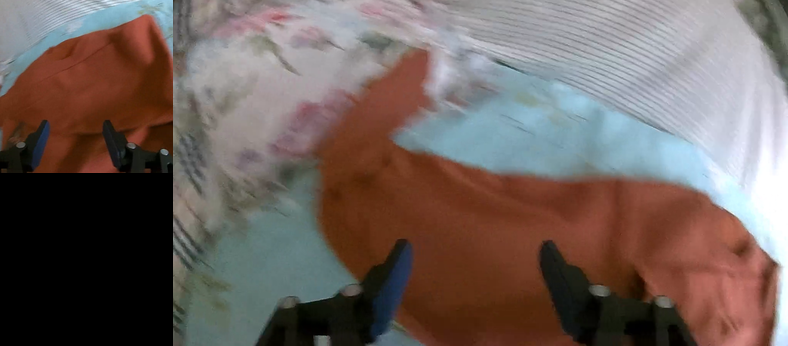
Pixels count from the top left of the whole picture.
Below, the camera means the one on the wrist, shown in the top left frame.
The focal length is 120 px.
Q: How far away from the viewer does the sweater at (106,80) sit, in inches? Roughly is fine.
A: Looks like 9 inches.
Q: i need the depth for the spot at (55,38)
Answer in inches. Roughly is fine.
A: The spot at (55,38) sits about 16 inches away.
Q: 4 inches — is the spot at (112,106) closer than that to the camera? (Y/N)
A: N
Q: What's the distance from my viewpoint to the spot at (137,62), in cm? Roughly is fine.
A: Roughly 19 centimeters from the viewpoint.
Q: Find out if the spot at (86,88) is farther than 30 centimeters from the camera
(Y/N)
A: N
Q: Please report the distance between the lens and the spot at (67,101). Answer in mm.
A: The spot at (67,101) sits about 240 millimeters away.
